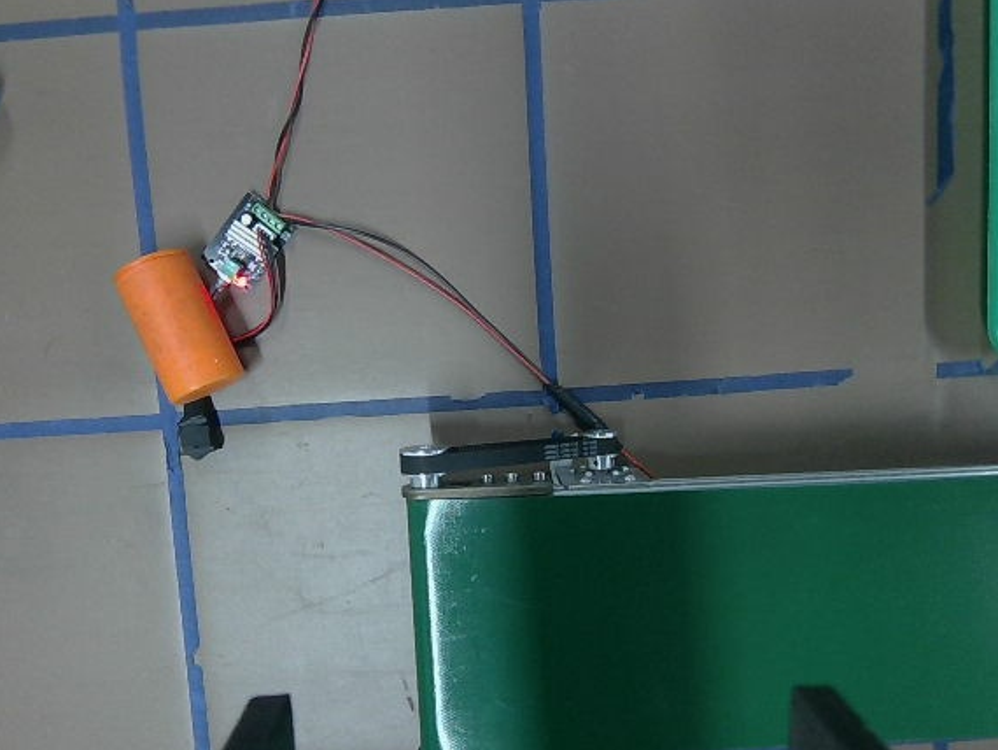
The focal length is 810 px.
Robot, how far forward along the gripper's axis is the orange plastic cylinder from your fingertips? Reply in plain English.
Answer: The axial distance from the jaws to the orange plastic cylinder is 31.1 cm.
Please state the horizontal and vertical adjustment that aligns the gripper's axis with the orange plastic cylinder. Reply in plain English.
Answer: Before approaching the orange plastic cylinder, the arm must first move 18.9 cm left and 9.0 cm up.
